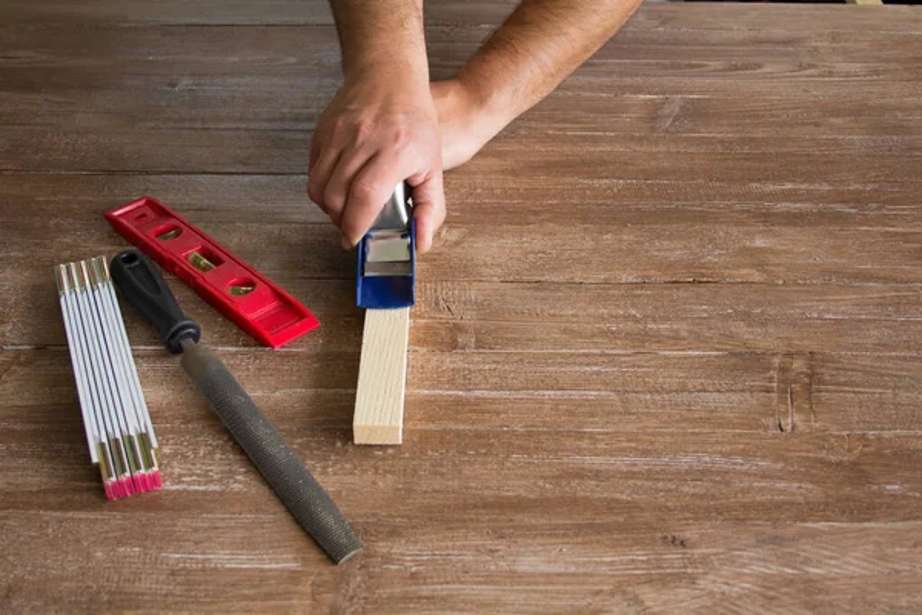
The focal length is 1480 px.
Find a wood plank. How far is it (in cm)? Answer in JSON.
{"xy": [381, 377], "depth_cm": 123.8}
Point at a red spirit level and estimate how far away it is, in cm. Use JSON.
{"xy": [212, 272], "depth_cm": 133.3}
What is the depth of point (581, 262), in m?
1.38
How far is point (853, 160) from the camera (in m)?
1.52
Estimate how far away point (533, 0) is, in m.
1.66
